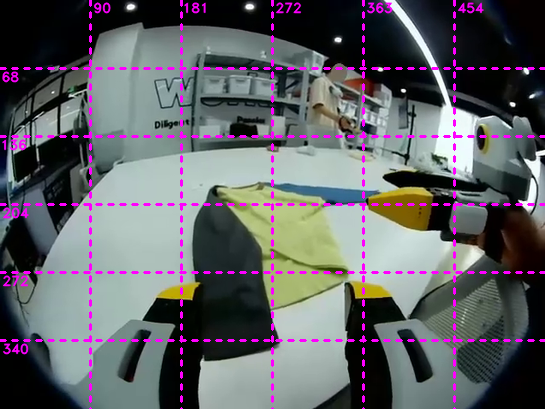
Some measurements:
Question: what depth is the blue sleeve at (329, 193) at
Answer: 56.7 cm

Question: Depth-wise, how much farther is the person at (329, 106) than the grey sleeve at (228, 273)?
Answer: 127.4 cm

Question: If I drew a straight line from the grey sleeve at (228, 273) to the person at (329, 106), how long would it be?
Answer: 174.9 cm

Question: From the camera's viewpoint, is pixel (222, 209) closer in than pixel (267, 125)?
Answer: yes

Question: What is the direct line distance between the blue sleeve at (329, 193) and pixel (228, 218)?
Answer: 34.7 cm

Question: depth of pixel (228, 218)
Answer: 35.8 cm

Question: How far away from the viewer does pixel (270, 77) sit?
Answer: 247.9 cm

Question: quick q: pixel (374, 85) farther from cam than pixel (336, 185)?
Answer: yes

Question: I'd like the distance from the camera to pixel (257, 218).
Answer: 39.3 cm

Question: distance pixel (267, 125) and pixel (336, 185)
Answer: 212.7 cm

